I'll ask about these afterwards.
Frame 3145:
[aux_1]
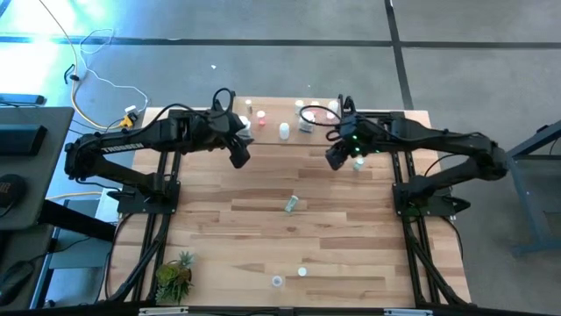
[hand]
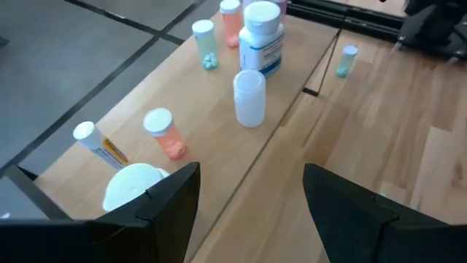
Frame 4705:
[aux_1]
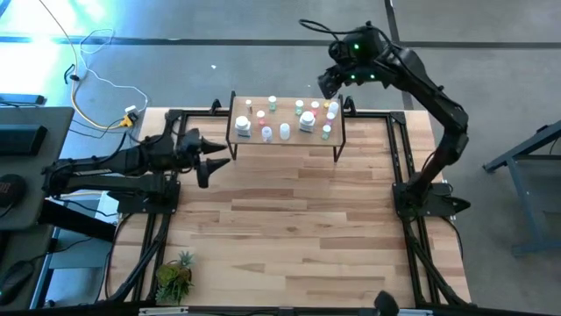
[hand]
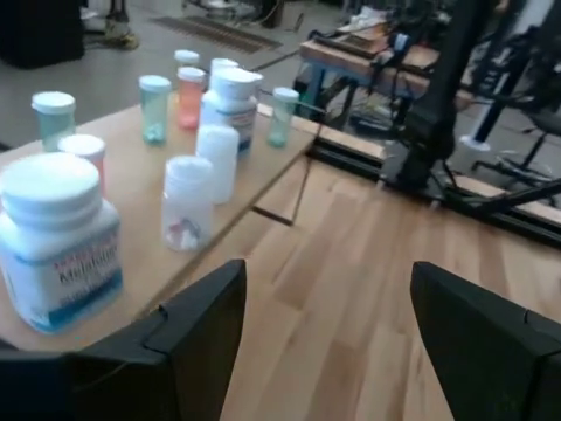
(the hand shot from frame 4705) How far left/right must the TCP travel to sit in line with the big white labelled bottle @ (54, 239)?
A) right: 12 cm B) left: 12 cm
B
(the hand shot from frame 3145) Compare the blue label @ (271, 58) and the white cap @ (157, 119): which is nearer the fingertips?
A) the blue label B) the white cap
B
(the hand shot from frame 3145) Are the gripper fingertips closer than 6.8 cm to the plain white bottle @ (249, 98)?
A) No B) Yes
A
